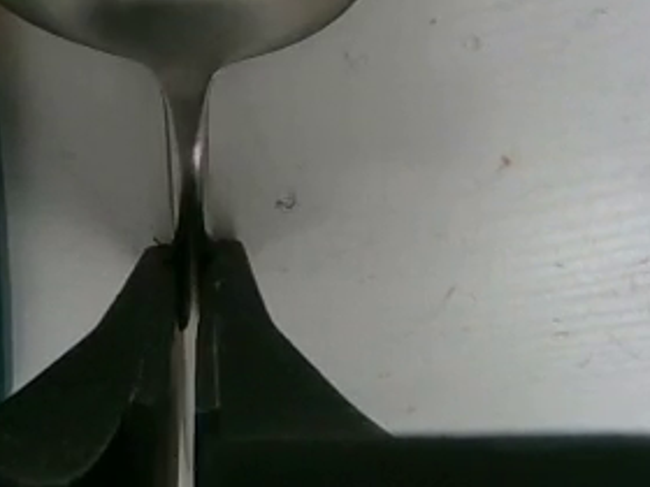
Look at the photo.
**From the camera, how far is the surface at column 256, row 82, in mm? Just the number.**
124

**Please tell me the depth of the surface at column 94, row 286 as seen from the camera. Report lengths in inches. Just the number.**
6.1

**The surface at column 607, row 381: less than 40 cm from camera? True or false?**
True.

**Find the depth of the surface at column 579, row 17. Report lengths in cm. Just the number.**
11.7

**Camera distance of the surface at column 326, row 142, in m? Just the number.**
0.132

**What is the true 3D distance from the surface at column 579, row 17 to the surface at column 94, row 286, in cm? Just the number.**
8.9

